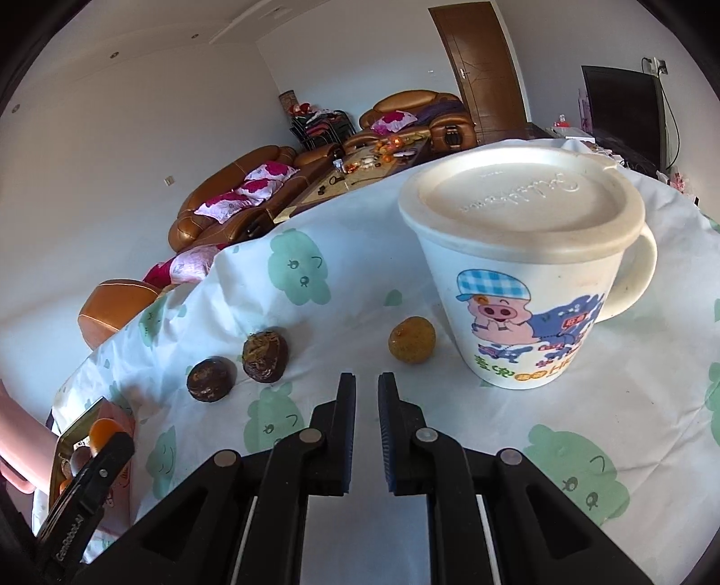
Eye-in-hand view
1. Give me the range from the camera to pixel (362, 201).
20cm
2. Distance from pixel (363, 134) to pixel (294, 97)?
170cm
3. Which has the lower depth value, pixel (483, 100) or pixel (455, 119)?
Pixel (455, 119)
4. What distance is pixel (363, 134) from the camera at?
288cm
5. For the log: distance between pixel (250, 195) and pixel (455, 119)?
226cm
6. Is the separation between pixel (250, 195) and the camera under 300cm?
Yes
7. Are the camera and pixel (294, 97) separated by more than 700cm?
No
